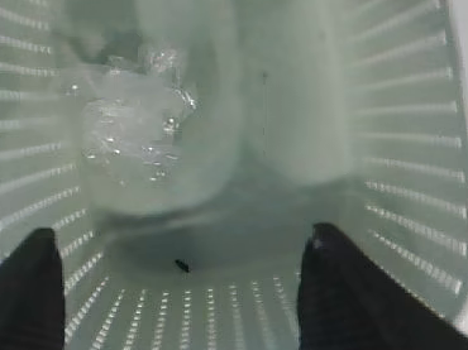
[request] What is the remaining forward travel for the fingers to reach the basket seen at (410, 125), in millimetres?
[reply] 107mm
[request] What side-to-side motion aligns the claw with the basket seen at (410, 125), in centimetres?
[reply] 8.8cm right
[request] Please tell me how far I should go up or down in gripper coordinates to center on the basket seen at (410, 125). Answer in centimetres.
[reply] 2.7cm down
